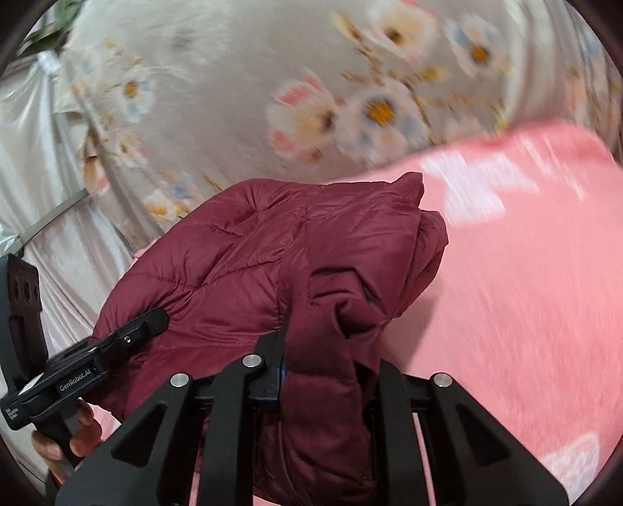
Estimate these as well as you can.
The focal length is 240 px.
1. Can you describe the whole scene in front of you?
My black gripper is holding a bunched-up, quilted maroon item with a slight sheen. Behind it is a fuzzy pink fabric with white patches, and beyond that a pale grey fabric printed with flowers. At the left, a hand holds a black device, with more pale, shiny fabric behind it.
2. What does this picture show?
It shows a puffy maroon quilted item held up by a black gripper, with pink fabric and a floral-patterned fabric behind it.
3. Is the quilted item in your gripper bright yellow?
No, the quilted item is maroon.
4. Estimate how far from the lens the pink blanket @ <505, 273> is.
8.1 in
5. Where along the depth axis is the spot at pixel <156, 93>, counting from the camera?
16.1 in
